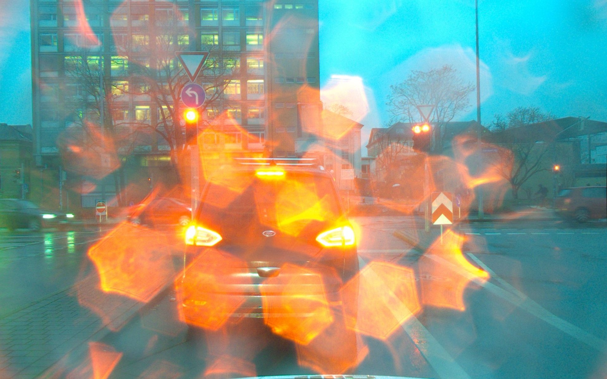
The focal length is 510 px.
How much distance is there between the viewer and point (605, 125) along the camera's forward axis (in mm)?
71855

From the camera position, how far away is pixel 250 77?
500 inches

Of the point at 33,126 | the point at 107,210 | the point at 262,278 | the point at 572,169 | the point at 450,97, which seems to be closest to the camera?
the point at 262,278

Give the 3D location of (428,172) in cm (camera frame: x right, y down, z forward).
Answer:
(294, -32, 1253)

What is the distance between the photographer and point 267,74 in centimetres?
1277

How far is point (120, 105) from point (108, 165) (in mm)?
19418

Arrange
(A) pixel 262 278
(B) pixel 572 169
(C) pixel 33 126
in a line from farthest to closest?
(C) pixel 33 126, (B) pixel 572 169, (A) pixel 262 278

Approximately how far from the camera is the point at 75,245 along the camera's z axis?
1088 inches

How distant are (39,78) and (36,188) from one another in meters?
20.4

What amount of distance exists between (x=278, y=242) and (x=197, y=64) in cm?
885

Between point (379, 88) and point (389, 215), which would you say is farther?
point (379, 88)

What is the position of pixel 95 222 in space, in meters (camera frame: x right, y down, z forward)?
(-11.78, 1.92, 28.21)

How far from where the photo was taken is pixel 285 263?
184 inches

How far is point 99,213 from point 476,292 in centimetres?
2245

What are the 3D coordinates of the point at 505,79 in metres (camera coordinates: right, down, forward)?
(4.64, -2.40, 11.98)

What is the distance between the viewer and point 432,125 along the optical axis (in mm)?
12461

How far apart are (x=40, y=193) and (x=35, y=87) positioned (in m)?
20.0

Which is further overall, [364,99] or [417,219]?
[364,99]

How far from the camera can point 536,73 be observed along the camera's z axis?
1175 centimetres

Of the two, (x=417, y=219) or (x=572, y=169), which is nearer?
(x=417, y=219)

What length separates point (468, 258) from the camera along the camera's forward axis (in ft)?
40.0

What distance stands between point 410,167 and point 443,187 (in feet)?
2.96

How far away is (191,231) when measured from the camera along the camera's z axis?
4812 millimetres
